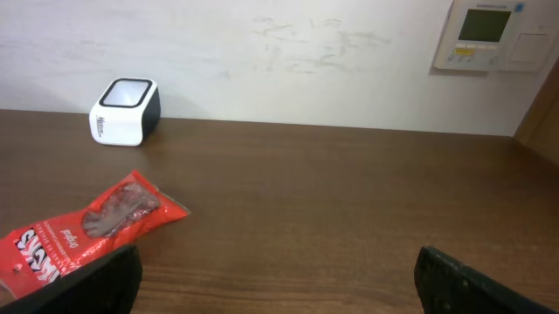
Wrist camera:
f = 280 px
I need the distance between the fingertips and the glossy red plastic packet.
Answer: Around 25.8 centimetres.
